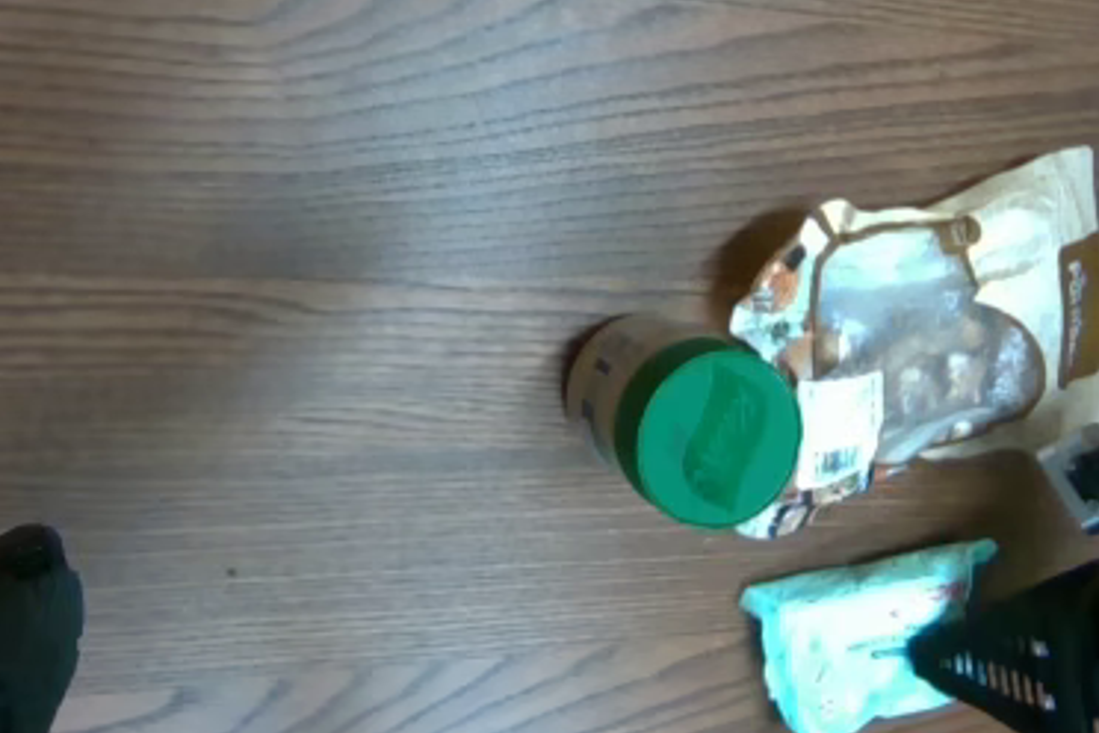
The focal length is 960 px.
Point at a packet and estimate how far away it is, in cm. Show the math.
Position in the image: (858, 636)
Edges: (865, 562), (900, 717)
Size in the image = √((900 − 865)² + (717 − 562)²) = 159 px
Actual size ≈ 7.2 cm
Distance from the camera = focal length × actual size / size in the image = 960 × 7.2 / 159 = 43.5 cm
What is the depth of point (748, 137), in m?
0.426
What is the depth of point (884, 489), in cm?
46.3
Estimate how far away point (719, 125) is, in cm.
42.1
